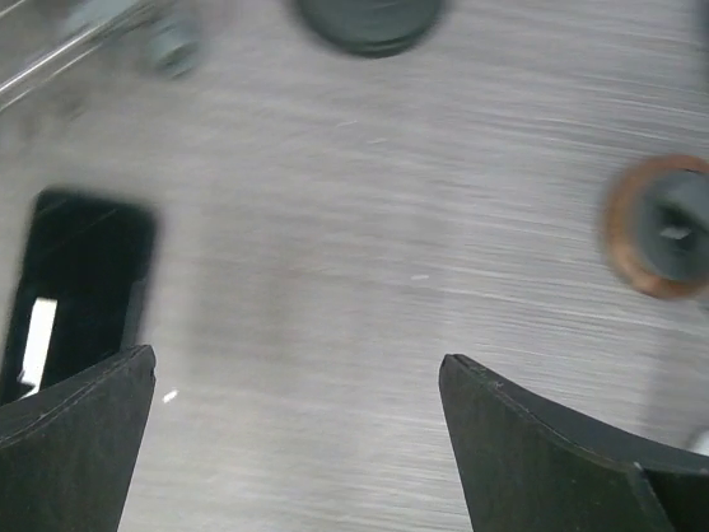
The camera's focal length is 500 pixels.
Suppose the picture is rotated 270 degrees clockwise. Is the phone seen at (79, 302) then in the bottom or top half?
bottom
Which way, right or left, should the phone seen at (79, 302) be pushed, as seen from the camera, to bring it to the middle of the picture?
right
